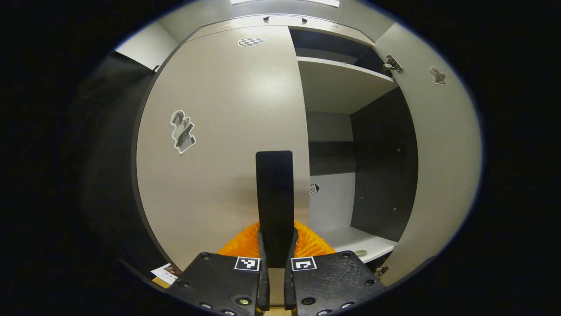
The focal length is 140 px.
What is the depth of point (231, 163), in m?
0.133
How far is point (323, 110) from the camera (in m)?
0.396
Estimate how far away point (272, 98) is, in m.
0.137
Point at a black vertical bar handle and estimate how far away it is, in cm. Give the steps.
Location: (273, 161)
Opposite edges: (258, 210), (294, 208)
Span in the image = sqrt((294 - 258)**2 + (210 - 208)**2) = 36 px
Physical span ~ 2.7 cm
Depth = focal length * physical span / span in the image = 140 * 2.7 / 36 = 10.5 cm
